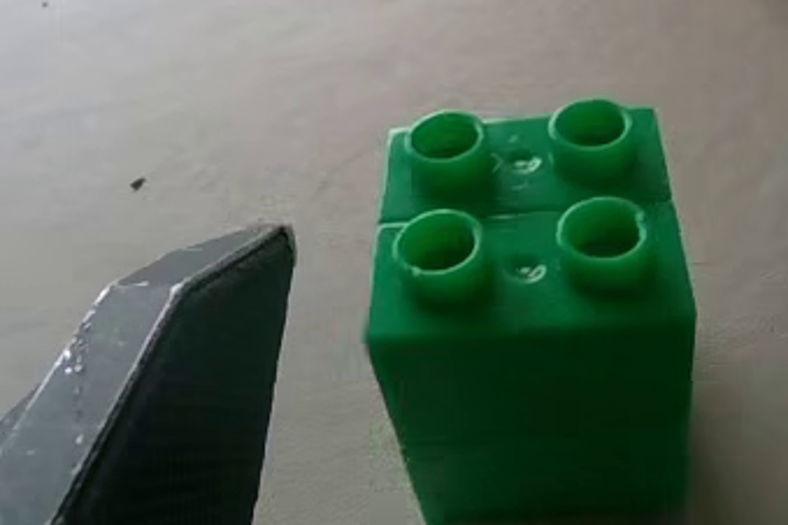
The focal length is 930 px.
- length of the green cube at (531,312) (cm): 4.7
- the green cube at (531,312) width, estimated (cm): 3.2
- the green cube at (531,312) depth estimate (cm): 9.0
